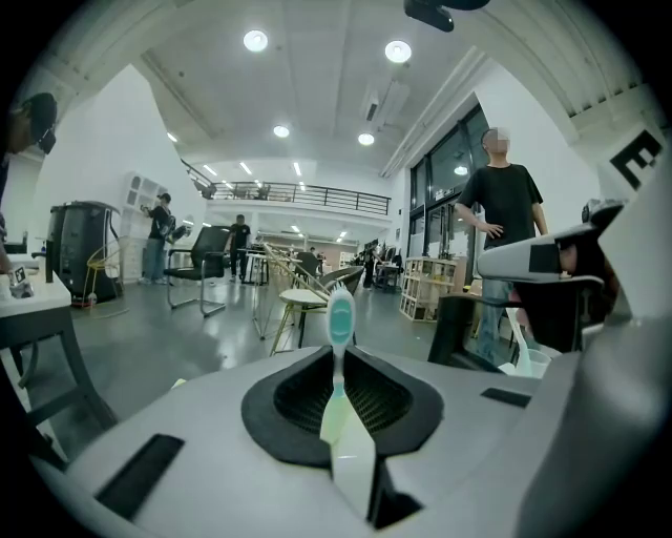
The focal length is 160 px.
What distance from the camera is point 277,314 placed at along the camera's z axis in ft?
5.611

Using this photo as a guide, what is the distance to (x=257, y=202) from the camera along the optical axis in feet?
16.484

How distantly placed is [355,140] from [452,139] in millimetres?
3206

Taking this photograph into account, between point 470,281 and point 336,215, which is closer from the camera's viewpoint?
point 470,281

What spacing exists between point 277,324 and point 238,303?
0.828 meters

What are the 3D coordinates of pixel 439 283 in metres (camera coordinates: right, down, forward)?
(1.370, 0.200, 1.908)

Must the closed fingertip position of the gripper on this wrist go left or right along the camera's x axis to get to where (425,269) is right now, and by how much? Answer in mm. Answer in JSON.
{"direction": "right", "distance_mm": 1157}

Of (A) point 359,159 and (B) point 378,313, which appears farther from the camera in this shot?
(A) point 359,159

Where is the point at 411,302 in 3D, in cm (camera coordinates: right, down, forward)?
(104.2, 47.9, 209.6)

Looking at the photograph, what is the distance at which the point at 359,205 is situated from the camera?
569.7cm

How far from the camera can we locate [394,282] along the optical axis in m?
4.457

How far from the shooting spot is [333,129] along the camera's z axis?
4.344 metres

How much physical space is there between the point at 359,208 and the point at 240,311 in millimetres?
5371

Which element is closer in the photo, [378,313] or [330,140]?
[378,313]

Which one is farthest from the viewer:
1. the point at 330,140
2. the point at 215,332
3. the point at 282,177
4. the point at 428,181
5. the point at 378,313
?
the point at 282,177

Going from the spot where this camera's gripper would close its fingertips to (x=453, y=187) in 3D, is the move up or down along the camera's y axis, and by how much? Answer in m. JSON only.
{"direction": "up", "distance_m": 1.929}

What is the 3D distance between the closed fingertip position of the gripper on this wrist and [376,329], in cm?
171.8

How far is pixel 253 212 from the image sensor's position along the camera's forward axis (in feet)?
16.843

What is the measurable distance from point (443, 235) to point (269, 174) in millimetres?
6368

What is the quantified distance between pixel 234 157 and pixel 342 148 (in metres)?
4.287

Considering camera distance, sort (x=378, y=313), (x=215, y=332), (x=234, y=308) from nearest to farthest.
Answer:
(x=215, y=332)
(x=234, y=308)
(x=378, y=313)

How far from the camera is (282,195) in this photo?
5.431m

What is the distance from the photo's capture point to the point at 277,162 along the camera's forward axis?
539.1 centimetres

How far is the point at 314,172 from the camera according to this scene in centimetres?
557.7

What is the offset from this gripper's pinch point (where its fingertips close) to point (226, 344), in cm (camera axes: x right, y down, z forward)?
(-81.2, 49.7, 83.5)

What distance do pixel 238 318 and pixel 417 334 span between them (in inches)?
73.84

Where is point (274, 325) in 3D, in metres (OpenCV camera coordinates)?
(-0.610, 0.554, 1.432)
